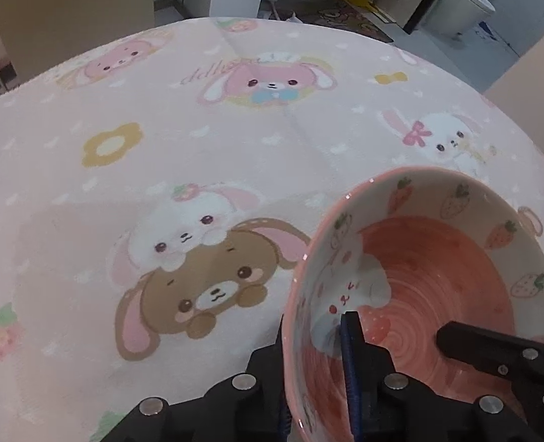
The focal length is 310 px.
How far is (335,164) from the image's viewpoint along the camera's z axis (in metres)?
0.165

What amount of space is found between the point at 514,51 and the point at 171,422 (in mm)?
3627

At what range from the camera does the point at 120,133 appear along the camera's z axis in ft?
0.496

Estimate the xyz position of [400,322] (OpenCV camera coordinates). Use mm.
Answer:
(59, 47, 129)

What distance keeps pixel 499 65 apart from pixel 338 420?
2.847 meters

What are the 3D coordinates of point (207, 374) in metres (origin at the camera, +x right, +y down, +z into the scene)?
(-0.029, 0.062, 0.115)

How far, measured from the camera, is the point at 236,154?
0.514 ft

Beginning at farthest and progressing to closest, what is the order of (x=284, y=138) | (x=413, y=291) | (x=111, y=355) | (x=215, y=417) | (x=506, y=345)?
(x=284, y=138)
(x=413, y=291)
(x=111, y=355)
(x=506, y=345)
(x=215, y=417)

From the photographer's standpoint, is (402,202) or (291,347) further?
(402,202)

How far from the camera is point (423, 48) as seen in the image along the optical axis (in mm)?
1526

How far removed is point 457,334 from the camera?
11.3cm

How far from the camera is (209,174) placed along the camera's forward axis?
0.150 meters

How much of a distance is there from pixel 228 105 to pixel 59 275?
0.126 meters

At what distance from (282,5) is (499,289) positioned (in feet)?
5.826

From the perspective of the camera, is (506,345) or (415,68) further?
(415,68)

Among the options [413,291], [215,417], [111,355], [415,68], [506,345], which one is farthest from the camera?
[415,68]

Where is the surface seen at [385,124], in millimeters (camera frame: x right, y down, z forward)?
(72, -64, 185)

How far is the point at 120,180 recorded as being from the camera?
141mm

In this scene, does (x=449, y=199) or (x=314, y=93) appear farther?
(x=314, y=93)

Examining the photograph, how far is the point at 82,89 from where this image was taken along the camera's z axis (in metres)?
0.159

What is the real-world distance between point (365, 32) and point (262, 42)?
1636 mm

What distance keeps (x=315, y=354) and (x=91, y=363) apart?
0.097 meters

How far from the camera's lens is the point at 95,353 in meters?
0.109
